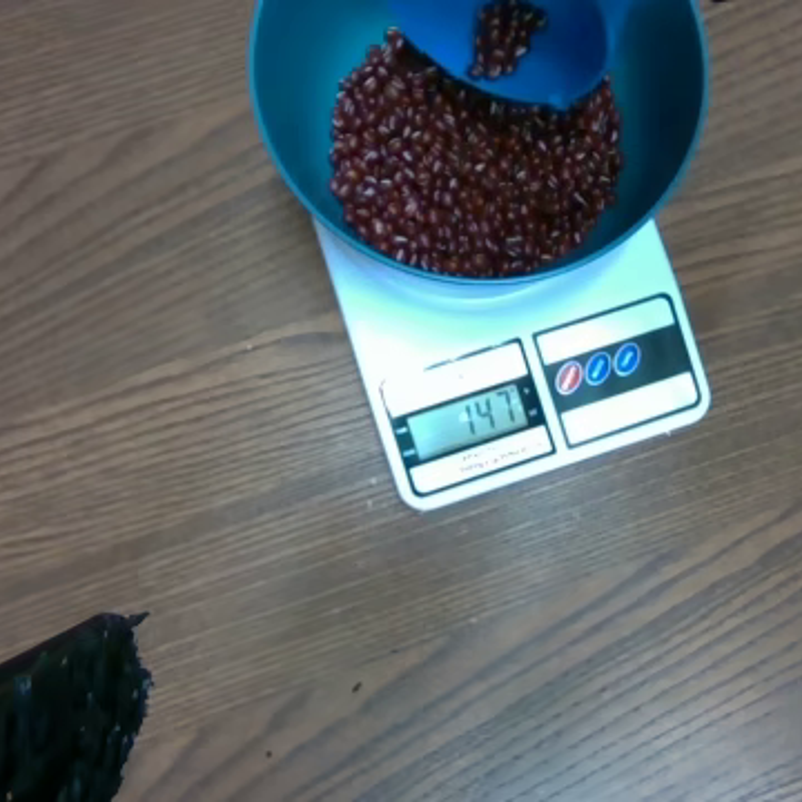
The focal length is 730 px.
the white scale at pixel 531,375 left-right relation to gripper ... right
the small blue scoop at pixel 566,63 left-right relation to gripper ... right
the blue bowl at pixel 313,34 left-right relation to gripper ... left
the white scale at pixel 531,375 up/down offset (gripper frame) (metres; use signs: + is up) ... -0.064
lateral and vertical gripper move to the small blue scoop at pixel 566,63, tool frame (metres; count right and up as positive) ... 0.030, 0.067
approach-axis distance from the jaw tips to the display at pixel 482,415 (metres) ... 0.227
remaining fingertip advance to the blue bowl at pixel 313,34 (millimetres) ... 257
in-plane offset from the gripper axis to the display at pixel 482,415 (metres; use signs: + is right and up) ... -0.006, -0.080
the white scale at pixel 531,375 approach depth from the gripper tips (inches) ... 9.3
